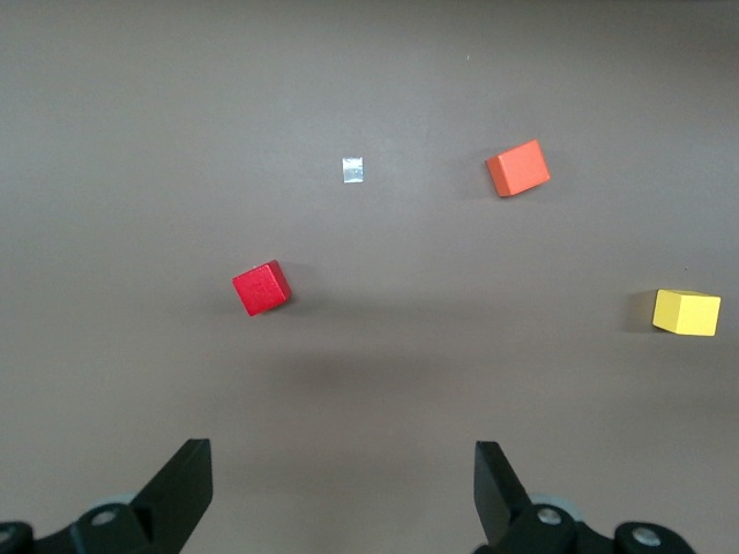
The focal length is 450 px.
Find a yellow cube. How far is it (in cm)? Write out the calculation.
Position in the image: (686, 312)
Edge pixels: (683, 335), (688, 291)
Apparent size = √((688 - 683)² + (335 - 291)²) = 44 px
Real size ≈ 5.5 cm
Distance from the camera = focal length · real size / apparent size = 450 · 5.5 / 44 = 56.2 cm
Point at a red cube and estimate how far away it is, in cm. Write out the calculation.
Position in the image: (261, 287)
Edge pixels: (253, 268), (272, 309)
Apparent size = √((272 - 253)² + (309 - 268)²) = 45 px
Real size ≈ 5.1 cm
Distance from the camera = focal length · real size / apparent size = 450 · 5.1 / 45 = 51.0 cm
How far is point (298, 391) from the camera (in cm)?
59.3
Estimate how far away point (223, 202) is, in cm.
55.3
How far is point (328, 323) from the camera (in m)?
0.58
